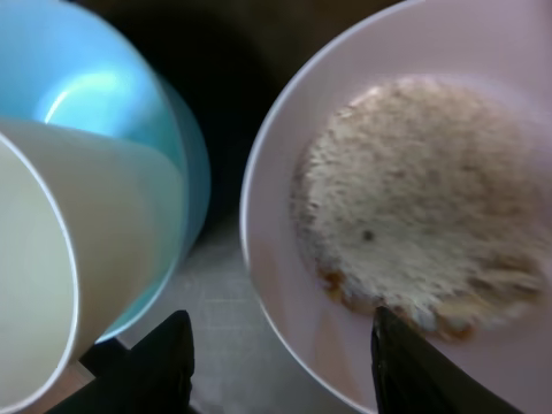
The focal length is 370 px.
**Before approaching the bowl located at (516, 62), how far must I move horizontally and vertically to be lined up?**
right 8.1 cm and up 6.3 cm

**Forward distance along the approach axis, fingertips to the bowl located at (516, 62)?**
6.2 cm

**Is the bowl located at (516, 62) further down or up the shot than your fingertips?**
up

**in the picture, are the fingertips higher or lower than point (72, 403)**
higher

